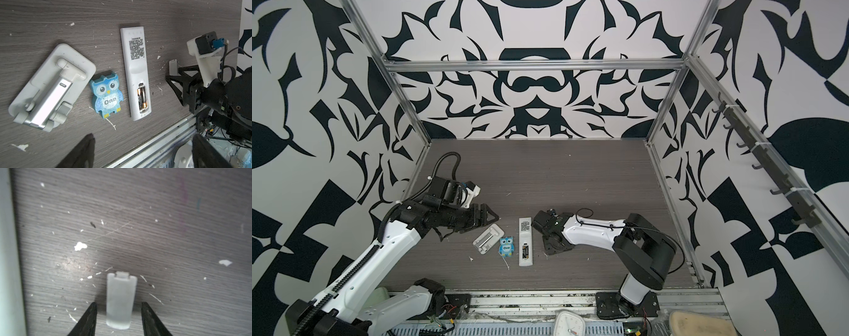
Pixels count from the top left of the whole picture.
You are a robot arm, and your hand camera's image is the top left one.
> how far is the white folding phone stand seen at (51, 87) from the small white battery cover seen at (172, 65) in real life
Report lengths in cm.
27.4 cm
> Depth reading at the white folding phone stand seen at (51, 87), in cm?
18.0 cm
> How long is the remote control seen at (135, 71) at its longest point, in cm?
17.6 cm
